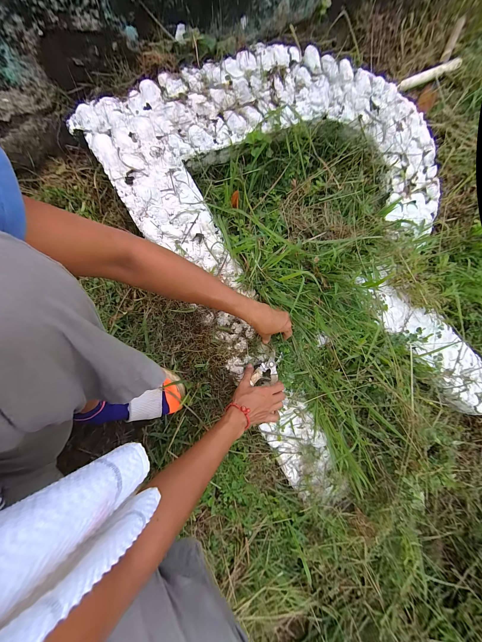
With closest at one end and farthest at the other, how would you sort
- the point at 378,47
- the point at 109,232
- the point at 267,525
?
1. the point at 109,232
2. the point at 267,525
3. the point at 378,47

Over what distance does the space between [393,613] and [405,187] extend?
1076 millimetres

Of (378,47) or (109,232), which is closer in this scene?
(109,232)

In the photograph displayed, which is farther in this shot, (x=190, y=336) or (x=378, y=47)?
(x=378, y=47)

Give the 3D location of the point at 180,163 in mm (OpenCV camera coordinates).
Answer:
(-125, -325, 471)

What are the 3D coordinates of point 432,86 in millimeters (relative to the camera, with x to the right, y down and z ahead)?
(542, -663, 646)

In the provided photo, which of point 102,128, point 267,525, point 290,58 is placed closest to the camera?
point 102,128

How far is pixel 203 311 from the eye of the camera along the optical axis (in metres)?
0.506

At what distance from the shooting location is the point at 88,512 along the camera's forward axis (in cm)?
18.0

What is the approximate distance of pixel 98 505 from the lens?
19.0cm

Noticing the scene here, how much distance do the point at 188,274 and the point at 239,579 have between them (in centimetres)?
72.4

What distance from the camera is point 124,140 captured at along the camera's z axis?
0.445 m

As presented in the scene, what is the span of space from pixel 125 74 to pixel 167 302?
450mm

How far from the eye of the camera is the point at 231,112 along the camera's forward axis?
48.8 centimetres

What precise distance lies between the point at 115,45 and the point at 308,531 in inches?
45.25

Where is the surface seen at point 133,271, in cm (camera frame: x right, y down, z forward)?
(-13.9, -6.4, 29.6)

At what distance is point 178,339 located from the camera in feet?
1.624

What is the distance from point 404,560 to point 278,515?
34.3 cm

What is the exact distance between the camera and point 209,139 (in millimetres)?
481

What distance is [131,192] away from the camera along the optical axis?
0.454m

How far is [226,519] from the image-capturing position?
563 mm

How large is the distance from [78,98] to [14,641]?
0.711m

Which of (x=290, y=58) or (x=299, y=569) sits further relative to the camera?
(x=299, y=569)
